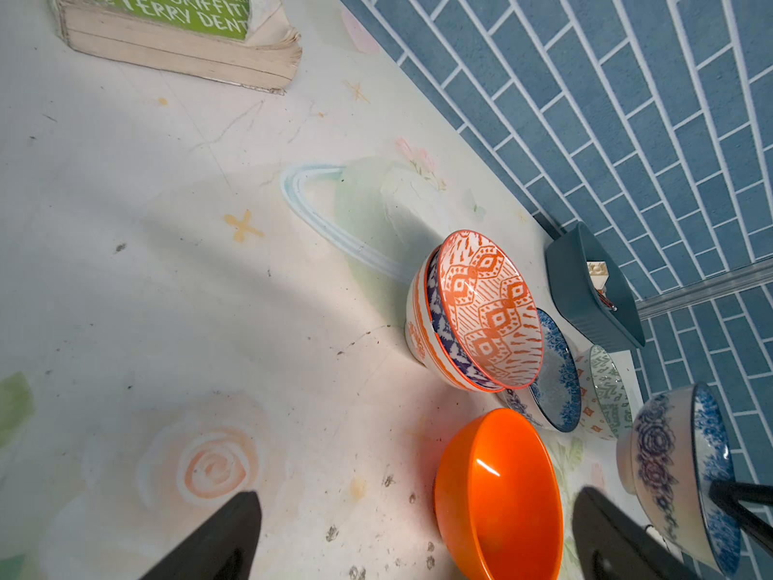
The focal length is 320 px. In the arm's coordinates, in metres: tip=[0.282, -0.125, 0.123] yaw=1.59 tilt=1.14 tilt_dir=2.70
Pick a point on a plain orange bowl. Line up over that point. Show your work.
Plain orange bowl: at (497, 494)
Spot straight below the gripper: (263, 493)
Gap right in the picture ≈ 0.183 m
Gap up in the picture ≈ -0.002 m
Picture right, in the arm's axes = (cos(yaw), sin(yaw)) = (cos(1.59), sin(1.59)) = (-0.019, 1.000)
Picture up, in the arm's axes = (-sin(yaw), cos(yaw)) = (-1.000, -0.019)
Move = gap right × picture right + gap up × picture up = 0.183 × (-0.019, 1.000) + (-0.002) × (-1.000, -0.019) = (-0.001, 0.183) m
New position = tip + move = (0.282, -0.125) + (-0.001, 0.183) = (0.281, 0.058) m
Distance to move = √((-0.001)² + 0.183²) = 0.183 m
Lined up to begin with (within 0.02 m)? 0.183 ≥ 0.02, so no
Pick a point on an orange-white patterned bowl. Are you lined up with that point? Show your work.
Orange-white patterned bowl: at (488, 300)
Spot straight below the gripper: (263, 493)
Gap right in the picture ≈ 0.151 m
Gap up in the picture ≈ 0.143 m
Picture right, in the arm's axes = (cos(yaw), sin(yaw)) = (cos(1.59), sin(1.59)) = (-0.019, 1.000)
Picture up, in the arm's axes = (-sin(yaw), cos(yaw)) = (-1.000, -0.019)
Move = gap right × picture right + gap up × picture up = 0.151 × (-0.019, 1.000) + 0.143 × (-1.000, -0.019) = (-0.146, 0.148) m
New position = tip + move = (0.282, -0.125) + (-0.146, 0.148) = (0.136, 0.023) m
Distance to move = √((-0.146)² + 0.148²) = 0.208 m
Lined up (within 0.02 m)? 0.208 ≥ 0.02, so no
